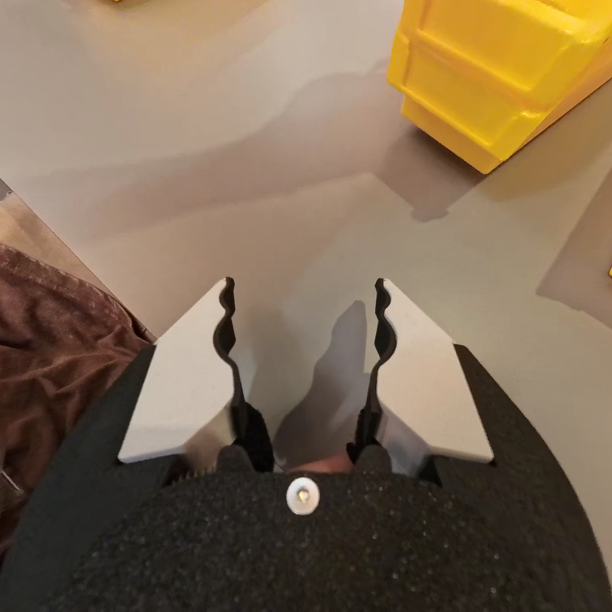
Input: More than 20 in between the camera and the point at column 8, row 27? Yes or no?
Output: No.
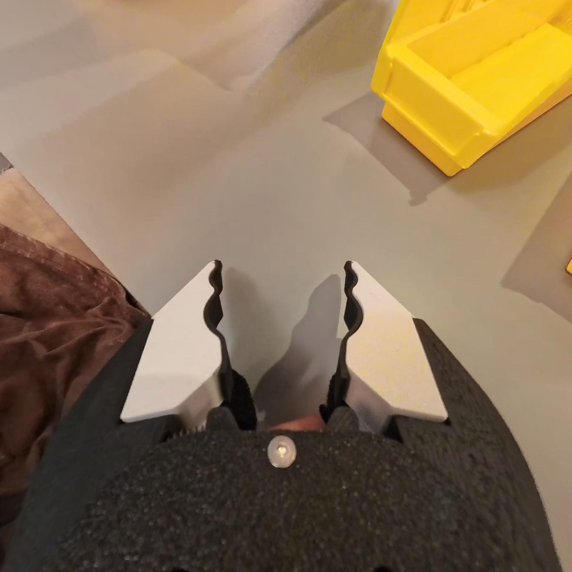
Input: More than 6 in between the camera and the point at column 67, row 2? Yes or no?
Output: Yes.
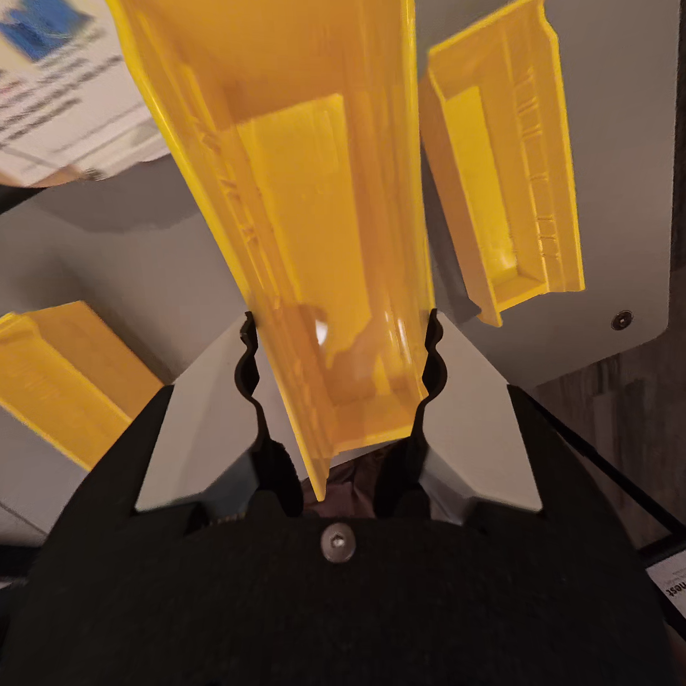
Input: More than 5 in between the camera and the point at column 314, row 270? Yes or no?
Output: Yes.
